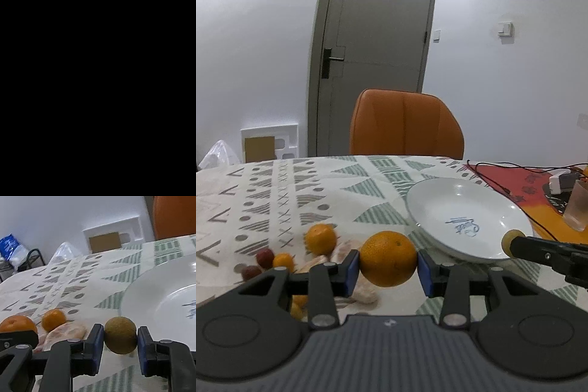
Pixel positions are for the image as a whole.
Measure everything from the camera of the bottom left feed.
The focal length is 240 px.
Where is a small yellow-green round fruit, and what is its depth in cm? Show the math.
Pixel: (120, 335)
Edges: (120, 316), (120, 354)
Apparent size = 354 - 316 = 38 px
Physical size ≈ 2.2 cm
Distance from the camera = focal length · physical size / apparent size = 240 · 2.2 / 38 = 13.9 cm
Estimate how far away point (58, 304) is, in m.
0.41
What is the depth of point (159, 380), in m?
0.21
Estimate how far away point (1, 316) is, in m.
0.42
